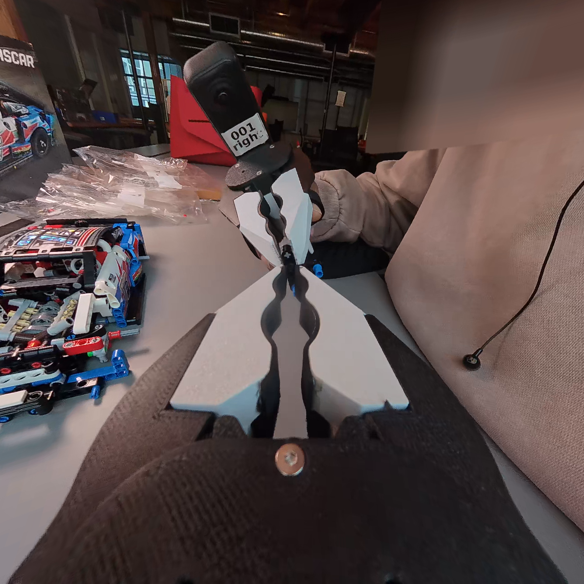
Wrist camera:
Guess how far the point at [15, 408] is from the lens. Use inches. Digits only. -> 5.9
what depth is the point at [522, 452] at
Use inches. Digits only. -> 6.5
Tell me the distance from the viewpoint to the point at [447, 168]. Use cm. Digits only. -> 27.0
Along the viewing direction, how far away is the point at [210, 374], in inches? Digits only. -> 2.8
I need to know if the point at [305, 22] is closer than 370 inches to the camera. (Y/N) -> Y
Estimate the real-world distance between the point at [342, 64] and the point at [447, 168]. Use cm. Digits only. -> 625.9
